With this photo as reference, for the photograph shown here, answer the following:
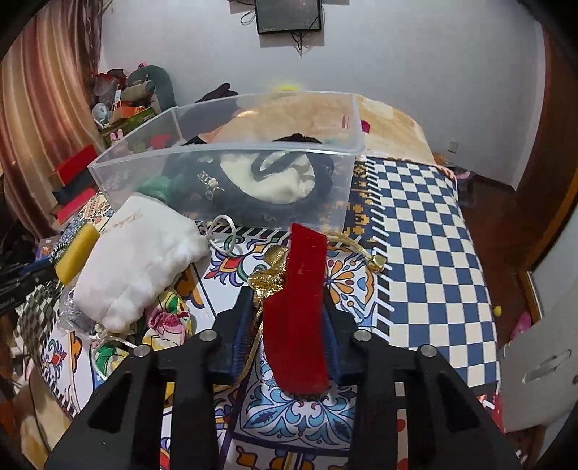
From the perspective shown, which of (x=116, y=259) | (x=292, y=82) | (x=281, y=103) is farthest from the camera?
(x=292, y=82)

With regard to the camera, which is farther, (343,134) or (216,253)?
(343,134)

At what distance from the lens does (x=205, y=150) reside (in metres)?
0.12

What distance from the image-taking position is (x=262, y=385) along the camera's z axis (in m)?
0.10

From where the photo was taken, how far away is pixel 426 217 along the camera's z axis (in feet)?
0.55

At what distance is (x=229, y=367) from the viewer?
0.212 ft

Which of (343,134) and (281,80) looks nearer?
(343,134)

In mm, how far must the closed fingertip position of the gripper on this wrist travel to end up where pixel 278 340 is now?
34

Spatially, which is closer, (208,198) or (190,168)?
(190,168)

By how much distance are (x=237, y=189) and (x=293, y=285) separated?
0.08m

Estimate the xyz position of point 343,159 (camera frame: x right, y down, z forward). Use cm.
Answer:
(3.2, -4.2, 11.0)

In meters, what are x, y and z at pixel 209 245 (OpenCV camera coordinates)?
(-0.057, 0.005, 0.169)

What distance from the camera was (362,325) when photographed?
118 millimetres

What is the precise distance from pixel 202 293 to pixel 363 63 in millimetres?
1562

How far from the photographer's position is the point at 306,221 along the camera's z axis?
15.7 cm

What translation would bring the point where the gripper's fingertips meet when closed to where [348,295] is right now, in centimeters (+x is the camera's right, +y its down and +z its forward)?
(4.0, -0.2, 0.2)

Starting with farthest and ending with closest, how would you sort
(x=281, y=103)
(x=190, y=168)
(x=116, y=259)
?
(x=281, y=103)
(x=190, y=168)
(x=116, y=259)

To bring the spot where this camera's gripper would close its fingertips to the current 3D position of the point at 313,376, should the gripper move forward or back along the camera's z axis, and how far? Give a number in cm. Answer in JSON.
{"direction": "back", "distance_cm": 4.0}

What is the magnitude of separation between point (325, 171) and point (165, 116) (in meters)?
0.27

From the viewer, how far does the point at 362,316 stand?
0.12m

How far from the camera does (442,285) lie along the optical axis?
4.87 inches

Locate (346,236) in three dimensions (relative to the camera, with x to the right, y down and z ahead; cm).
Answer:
(4.6, -0.2, 15.4)

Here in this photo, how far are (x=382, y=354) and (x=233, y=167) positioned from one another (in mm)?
126

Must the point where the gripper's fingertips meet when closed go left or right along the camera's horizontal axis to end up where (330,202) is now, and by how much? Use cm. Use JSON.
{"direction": "right", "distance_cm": 2.9}

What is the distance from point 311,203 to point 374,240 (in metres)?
0.06

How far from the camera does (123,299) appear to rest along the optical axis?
9.8 cm

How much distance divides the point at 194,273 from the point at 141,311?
0.05 meters
